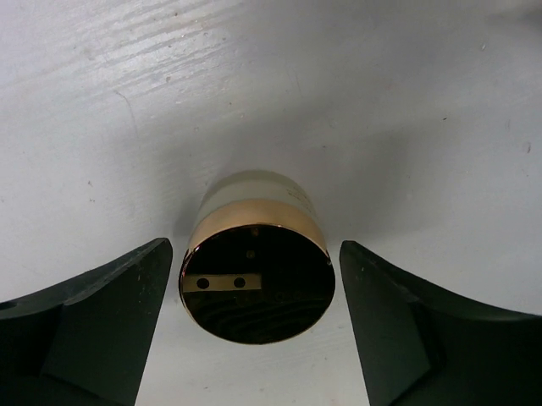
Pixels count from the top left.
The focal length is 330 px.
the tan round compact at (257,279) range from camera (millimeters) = 117
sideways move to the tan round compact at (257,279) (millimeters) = right by 2
